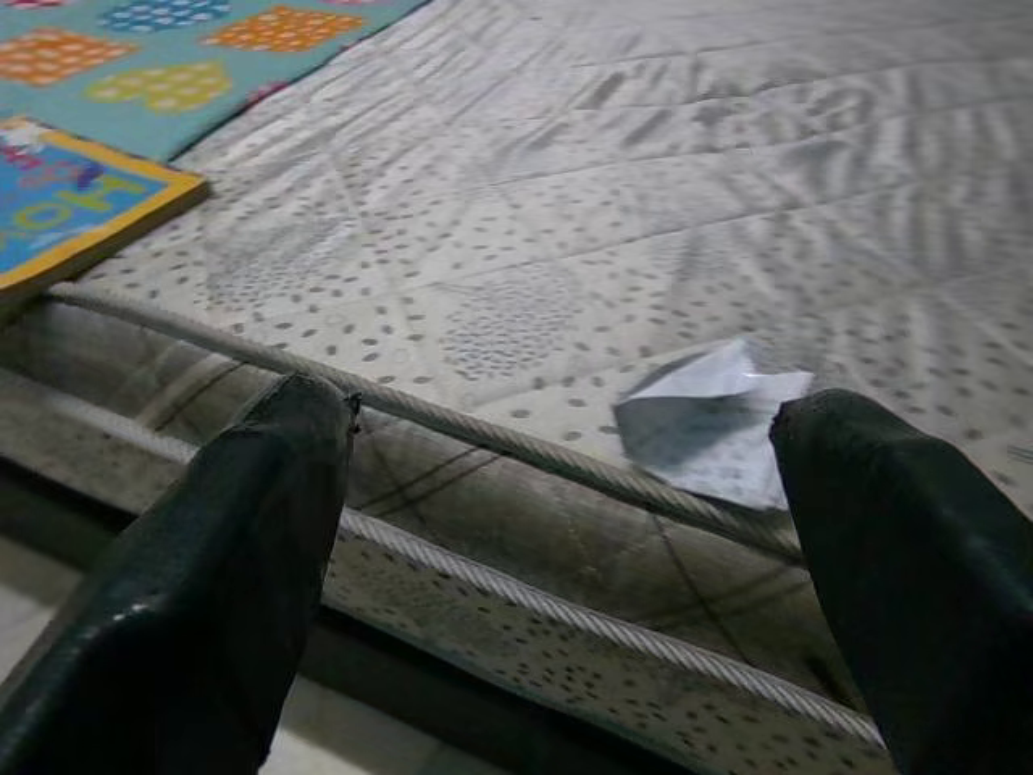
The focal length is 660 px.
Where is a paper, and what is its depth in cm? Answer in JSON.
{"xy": [694, 427], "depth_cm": 27.9}
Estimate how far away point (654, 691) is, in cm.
32.9
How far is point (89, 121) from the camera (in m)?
0.54
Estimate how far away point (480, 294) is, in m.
0.38
